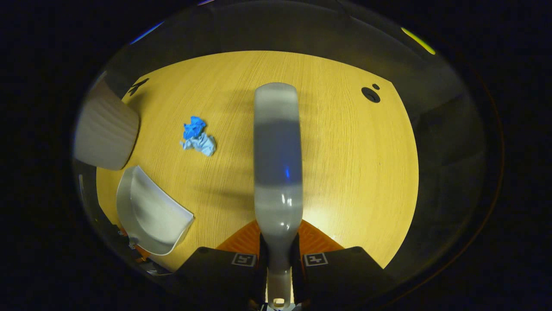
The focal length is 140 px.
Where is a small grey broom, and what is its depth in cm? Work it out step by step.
Pixel: (277, 155)
Opposite edges: (254, 197), (302, 196)
Size in the image = √((302 - 254)² + (197 - 196)²) = 48 px
Actual size ≈ 3.5 cm
Depth = focal length · actual size / size in the image = 140 · 3.5 / 48 = 10.2 cm
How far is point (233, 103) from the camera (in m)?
0.236
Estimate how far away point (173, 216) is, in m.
0.177
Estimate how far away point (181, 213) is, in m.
0.181
